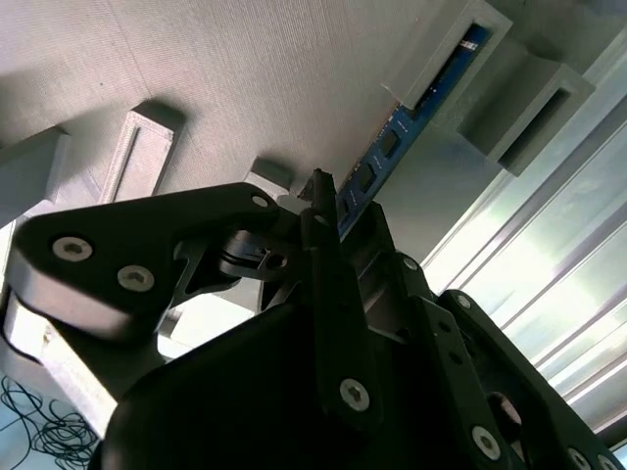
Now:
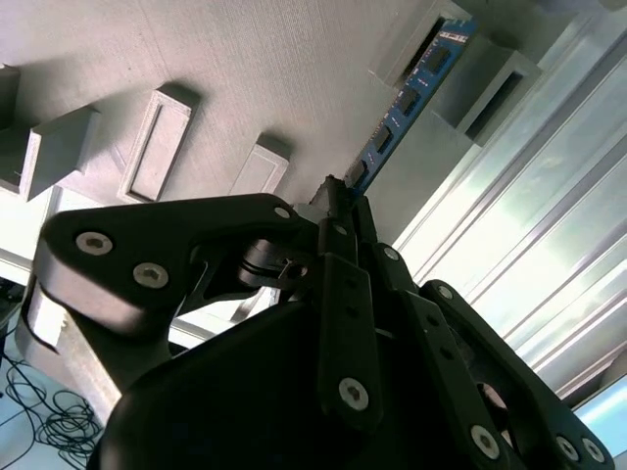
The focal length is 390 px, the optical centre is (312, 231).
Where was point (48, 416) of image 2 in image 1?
[44, 424]
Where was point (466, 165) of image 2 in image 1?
[488, 194]
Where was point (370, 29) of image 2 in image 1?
[385, 38]
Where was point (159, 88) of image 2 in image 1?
[135, 108]
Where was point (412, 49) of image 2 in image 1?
[438, 63]
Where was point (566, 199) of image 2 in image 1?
[603, 227]
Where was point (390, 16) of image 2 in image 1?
[408, 22]
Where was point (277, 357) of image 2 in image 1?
on the gripper
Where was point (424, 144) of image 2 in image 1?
[445, 169]
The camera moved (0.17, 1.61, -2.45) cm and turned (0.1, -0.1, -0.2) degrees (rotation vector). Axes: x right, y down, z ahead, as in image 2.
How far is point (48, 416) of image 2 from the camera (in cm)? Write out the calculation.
Same point in image 1: (44, 424)
Lens distortion: small
Corrected for the turn = (44, 424) rotated by (-0.1, 0.1, 0.2) degrees = (44, 424)
Shift in y = 424 - 416 = 8 px, too small to triangulate
Depth ~ 146.8 cm
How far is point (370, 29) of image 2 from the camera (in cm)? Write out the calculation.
Same point in image 1: (385, 38)
Lens distortion: small
Corrected for the turn = (385, 38) rotated by (-0.1, 0.1, 0.2) degrees = (386, 39)
Shift in x = 386 - 370 = 16 px
Pixels from centre = 386 - 312 = 74 px
Depth = (focal length * move right - pixels from centre * move ahead) / shift = (390 * 0.17 - 74 * (-2.45)) / 16 = (66.3 - (-181.3)) / 16 = 247.6 / 16 = 15.5 cm
